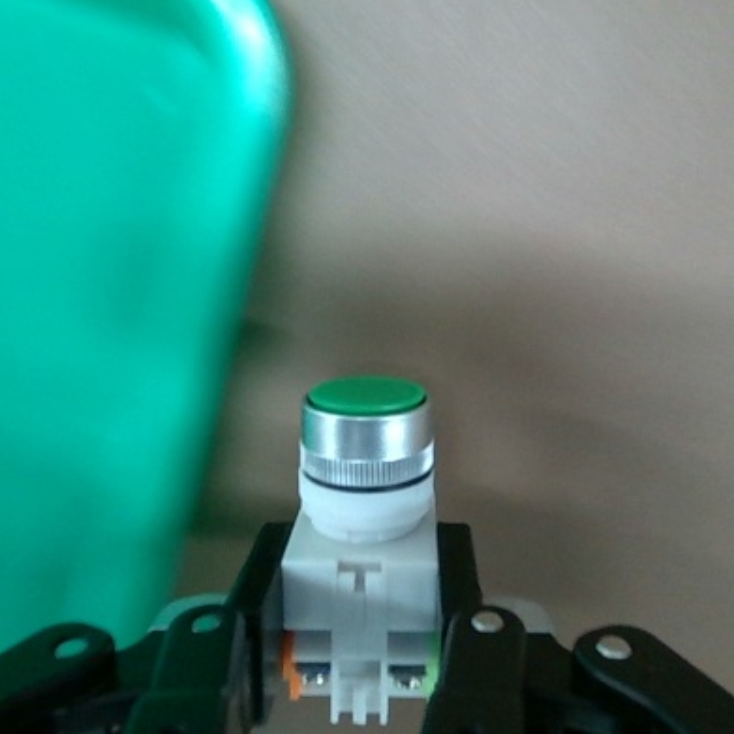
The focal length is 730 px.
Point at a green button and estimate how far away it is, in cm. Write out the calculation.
Location: (348, 395)
Opposite edges: (308, 397), (425, 397)
Size in the image = 425 - 308 = 117 px
True size ≈ 2.2 cm
Depth = focal length × true size / size in the image = 730 × 2.2 / 117 = 13.7 cm
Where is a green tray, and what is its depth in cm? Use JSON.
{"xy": [47, 66], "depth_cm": 18.7}
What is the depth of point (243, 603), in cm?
12.5
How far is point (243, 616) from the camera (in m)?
0.120
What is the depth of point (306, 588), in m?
0.128
